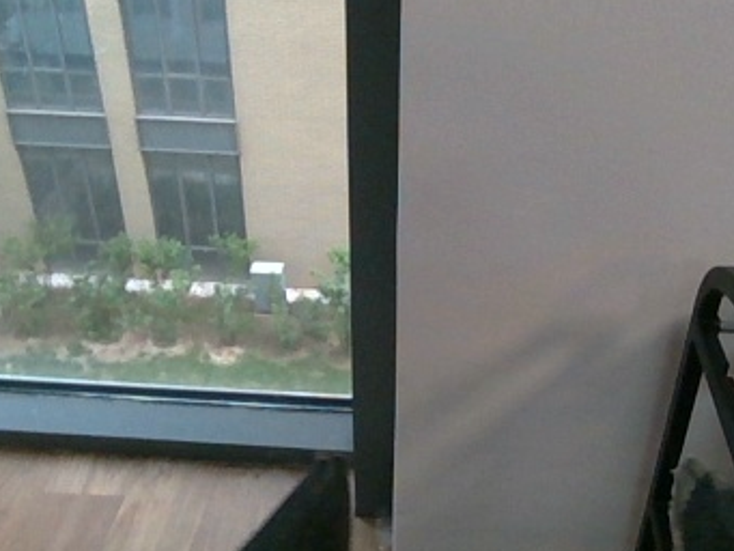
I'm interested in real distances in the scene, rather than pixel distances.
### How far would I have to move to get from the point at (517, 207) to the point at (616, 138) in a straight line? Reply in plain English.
It comes to 0.072 meters.

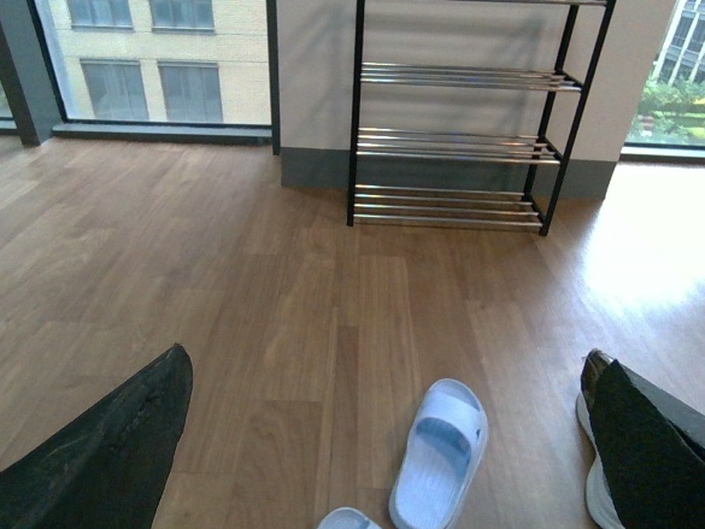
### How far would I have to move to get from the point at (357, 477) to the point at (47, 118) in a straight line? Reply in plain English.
It comes to 1.722 meters.

